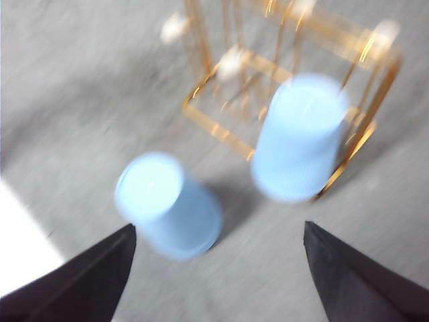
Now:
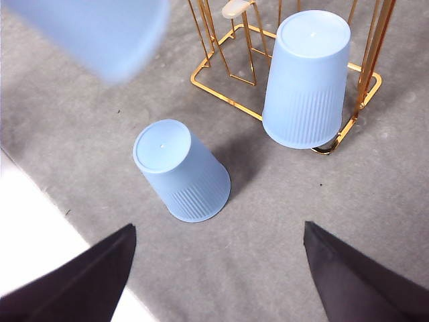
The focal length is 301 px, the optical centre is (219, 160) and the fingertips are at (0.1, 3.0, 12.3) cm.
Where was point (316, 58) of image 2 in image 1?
[309, 131]
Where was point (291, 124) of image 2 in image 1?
[282, 180]
